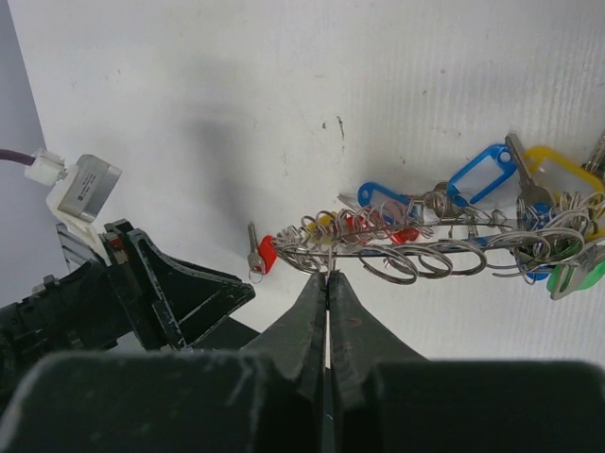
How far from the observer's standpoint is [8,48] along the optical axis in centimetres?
69.5

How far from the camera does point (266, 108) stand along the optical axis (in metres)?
0.351

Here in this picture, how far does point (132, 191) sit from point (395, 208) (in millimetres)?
395

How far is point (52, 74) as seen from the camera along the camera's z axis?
611 mm

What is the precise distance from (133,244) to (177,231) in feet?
0.720

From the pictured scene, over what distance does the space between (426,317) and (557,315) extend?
0.091 metres

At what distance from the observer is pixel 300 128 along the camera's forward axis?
33.2 centimetres

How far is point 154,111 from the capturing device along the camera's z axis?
1.527 feet

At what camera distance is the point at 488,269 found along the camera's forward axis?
0.260m

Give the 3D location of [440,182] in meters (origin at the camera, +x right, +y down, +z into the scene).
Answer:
(0.092, -0.029, 0.264)

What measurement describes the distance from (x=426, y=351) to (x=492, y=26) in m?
0.230

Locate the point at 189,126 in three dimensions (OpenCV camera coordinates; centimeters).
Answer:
(-11.6, -10.3, 43.1)

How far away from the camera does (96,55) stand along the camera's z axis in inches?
20.19

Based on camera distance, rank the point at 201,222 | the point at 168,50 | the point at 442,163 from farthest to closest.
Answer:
the point at 201,222
the point at 168,50
the point at 442,163

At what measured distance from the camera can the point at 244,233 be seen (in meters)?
0.423

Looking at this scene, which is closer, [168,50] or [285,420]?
[285,420]

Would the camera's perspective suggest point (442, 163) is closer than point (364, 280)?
Yes

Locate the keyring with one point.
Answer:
(441, 236)
